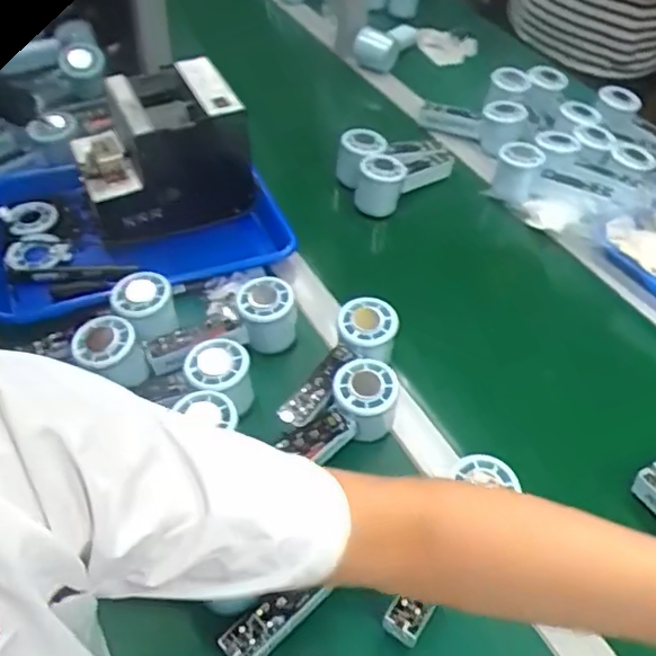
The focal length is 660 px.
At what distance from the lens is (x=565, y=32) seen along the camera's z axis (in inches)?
46.71

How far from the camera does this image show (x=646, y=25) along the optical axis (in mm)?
1154

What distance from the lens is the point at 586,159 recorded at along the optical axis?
88.8cm

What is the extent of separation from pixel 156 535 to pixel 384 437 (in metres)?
0.37

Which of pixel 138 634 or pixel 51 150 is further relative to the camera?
pixel 51 150

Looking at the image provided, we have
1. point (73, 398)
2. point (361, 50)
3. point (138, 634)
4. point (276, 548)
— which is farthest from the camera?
point (361, 50)

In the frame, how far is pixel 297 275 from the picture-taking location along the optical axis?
2.496ft

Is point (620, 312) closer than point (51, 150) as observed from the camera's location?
No

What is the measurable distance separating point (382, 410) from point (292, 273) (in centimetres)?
24.7

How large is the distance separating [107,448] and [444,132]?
0.82 metres

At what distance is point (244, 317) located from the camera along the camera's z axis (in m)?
0.63

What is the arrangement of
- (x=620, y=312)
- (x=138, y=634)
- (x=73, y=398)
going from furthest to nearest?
(x=620, y=312) > (x=138, y=634) > (x=73, y=398)

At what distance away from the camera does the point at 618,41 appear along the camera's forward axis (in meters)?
1.18

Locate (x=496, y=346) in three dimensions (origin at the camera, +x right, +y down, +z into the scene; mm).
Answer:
(249, 27, 972)

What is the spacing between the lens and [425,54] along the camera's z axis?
120.8 centimetres

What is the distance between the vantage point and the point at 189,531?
11.07 inches

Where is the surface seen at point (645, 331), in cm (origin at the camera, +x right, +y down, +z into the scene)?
(42.2, 0.5, 87.4)

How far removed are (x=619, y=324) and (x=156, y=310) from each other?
614 millimetres

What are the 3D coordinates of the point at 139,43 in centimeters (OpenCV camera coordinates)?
(-28.8, -43.4, 100.4)

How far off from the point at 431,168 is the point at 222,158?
0.30 metres

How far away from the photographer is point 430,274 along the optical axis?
958 millimetres

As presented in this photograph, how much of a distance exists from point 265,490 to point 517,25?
1.24 meters

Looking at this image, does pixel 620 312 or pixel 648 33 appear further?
pixel 648 33
